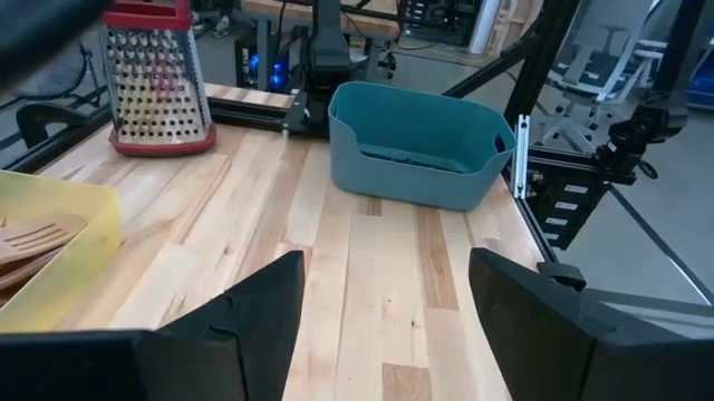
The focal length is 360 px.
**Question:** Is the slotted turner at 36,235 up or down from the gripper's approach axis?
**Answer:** down

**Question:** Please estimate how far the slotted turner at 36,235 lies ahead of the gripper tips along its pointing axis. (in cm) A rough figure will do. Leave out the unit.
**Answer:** 24

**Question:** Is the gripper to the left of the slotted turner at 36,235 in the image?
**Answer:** no

